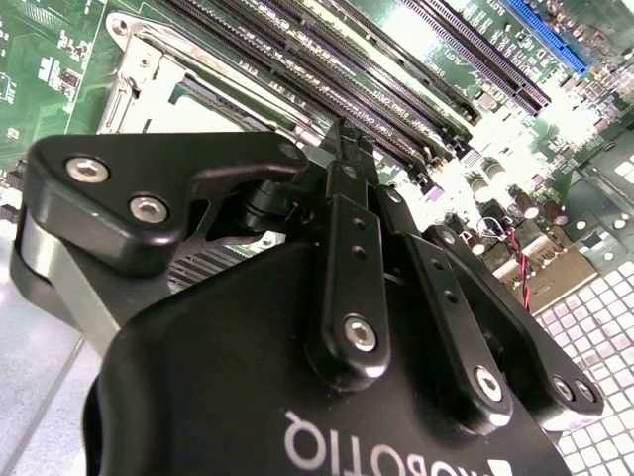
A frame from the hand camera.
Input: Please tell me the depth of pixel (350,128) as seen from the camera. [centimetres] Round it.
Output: Looks like 16 cm.
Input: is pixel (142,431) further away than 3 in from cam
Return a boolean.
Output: false
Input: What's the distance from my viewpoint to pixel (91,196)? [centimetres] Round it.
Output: 7 cm from the camera.
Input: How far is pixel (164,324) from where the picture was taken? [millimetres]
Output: Maybe 61 mm.
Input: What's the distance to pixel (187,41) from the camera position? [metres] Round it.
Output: Maybe 0.14 m.
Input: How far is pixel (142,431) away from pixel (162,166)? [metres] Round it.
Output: Straight line: 0.06 m.
